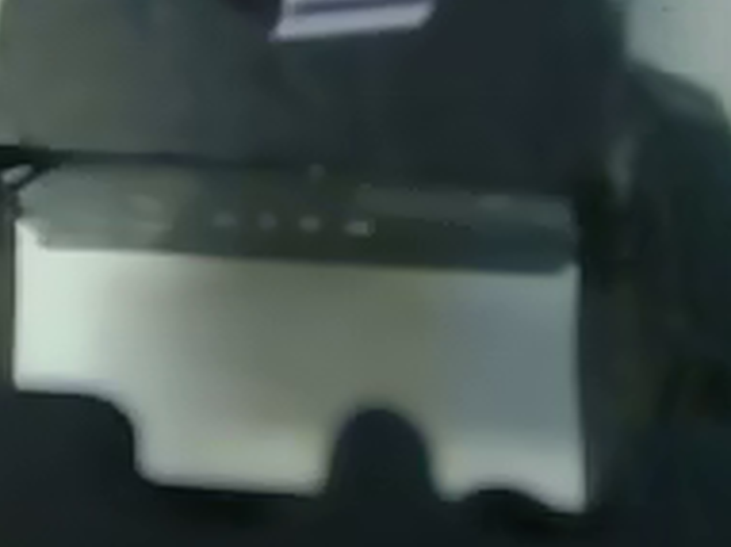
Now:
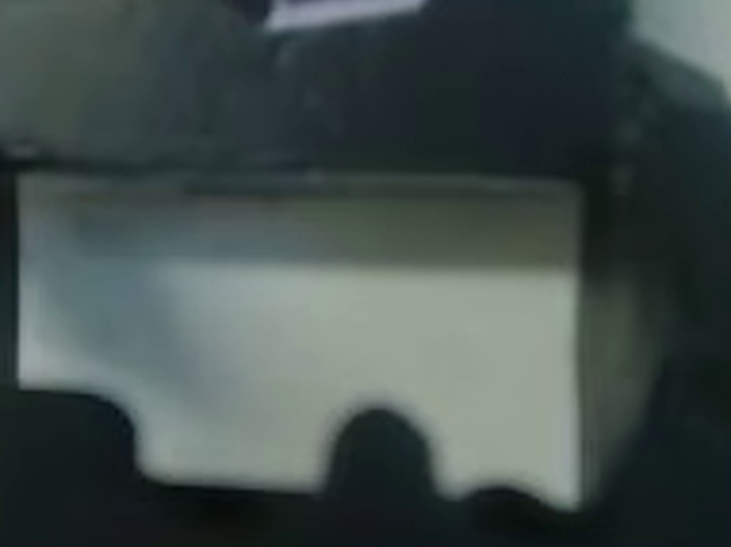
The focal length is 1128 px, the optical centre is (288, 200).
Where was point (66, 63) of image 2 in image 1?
moved
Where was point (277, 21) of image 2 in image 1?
moved
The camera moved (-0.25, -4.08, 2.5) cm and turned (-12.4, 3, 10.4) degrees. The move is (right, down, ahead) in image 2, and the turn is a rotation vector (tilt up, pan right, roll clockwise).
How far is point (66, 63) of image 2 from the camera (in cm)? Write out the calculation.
In image 1: it moved, so can't triangulate
Depth by eye: about 9.4 cm
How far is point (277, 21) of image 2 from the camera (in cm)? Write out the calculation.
In image 1: it moved, so can't triangulate
Depth by eye: about 9.2 cm
